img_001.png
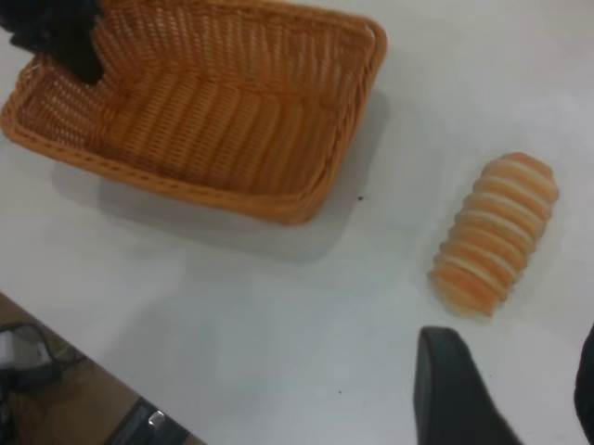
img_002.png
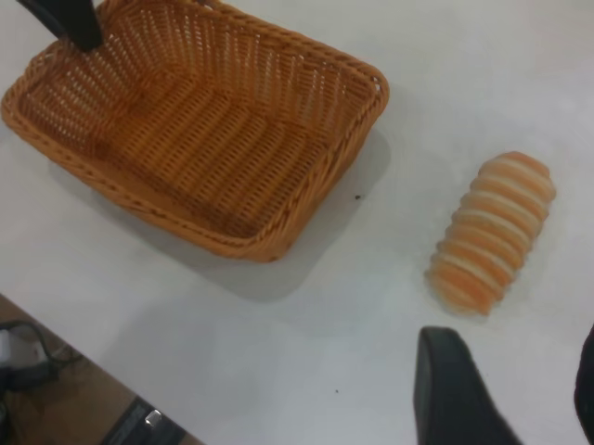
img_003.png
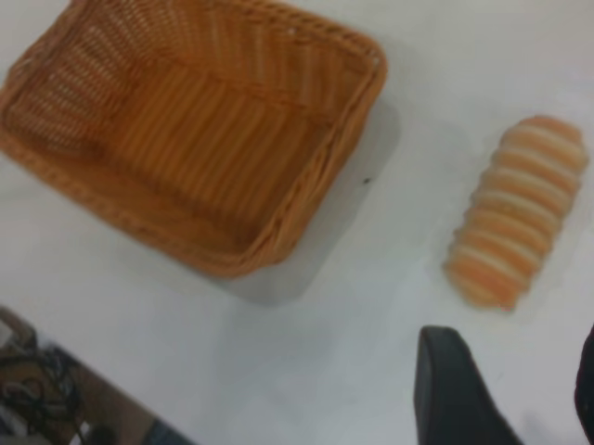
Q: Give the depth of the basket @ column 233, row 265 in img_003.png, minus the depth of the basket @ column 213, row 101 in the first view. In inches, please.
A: -8.1 inches.
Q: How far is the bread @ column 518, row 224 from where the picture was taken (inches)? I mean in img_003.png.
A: 15.0 inches.
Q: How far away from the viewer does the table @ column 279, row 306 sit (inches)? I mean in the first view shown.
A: 18.5 inches.
